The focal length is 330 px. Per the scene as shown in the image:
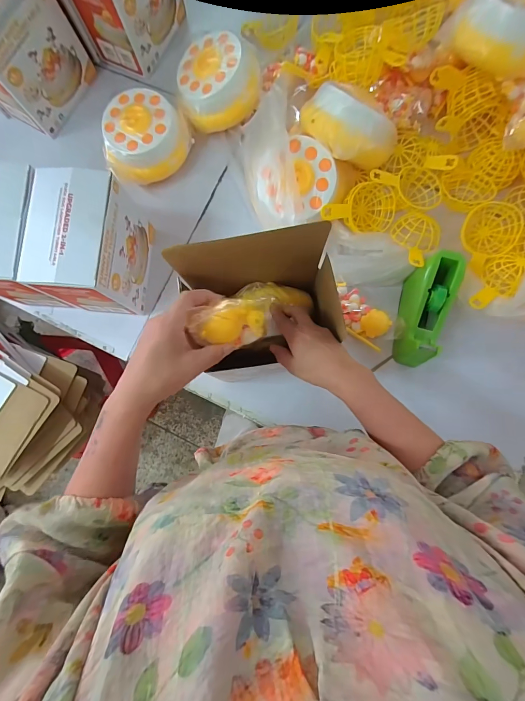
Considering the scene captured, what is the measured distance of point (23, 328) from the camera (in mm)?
995

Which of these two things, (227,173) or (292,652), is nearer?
(292,652)

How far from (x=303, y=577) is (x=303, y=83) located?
0.848m

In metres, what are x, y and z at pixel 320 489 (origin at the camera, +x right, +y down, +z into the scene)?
(0.044, 0.106, 0.253)

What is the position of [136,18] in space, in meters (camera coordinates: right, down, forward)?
(-0.242, -0.638, 0.637)

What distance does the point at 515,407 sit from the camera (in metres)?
0.645

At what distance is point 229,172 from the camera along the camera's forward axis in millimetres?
711

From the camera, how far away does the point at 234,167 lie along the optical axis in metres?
0.708

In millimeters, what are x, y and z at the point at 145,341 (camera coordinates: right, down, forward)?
(-117, -9, 330)

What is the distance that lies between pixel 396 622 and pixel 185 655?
0.368ft

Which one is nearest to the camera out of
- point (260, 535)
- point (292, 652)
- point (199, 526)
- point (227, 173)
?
point (292, 652)

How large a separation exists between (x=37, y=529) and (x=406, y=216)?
2.347 ft

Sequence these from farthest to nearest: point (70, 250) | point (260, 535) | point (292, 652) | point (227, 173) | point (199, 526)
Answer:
point (227, 173), point (70, 250), point (199, 526), point (260, 535), point (292, 652)

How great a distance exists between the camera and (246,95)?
653mm

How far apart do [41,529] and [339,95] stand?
704mm

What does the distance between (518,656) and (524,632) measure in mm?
16

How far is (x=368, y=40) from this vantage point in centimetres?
63.6

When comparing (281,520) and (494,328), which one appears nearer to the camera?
(281,520)

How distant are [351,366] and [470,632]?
262 millimetres

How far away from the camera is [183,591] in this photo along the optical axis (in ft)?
0.679

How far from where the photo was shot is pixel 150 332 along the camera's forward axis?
1.084ft

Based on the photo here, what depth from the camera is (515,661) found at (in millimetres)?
159

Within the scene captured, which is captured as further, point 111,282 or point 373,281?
point 373,281
